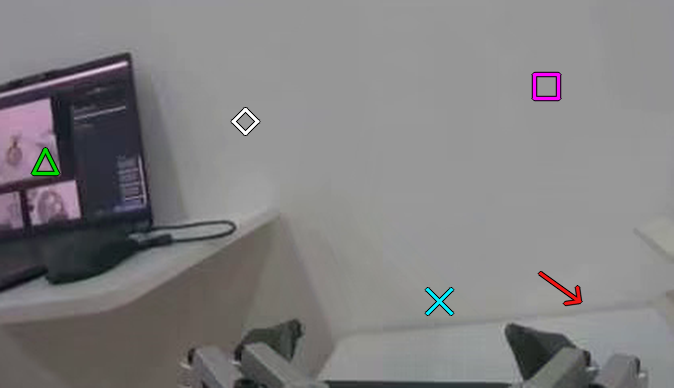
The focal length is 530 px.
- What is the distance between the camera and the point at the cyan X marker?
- That's 75.0 cm.
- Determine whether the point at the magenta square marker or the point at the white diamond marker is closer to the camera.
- Going with the point at the magenta square marker.
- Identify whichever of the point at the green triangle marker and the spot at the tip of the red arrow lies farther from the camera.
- I'd go with the point at the green triangle marker.
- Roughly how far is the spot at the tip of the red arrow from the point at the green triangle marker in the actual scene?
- That's roughly 83.2 cm.
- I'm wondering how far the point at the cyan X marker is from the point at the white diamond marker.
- Roughly 39.1 cm.
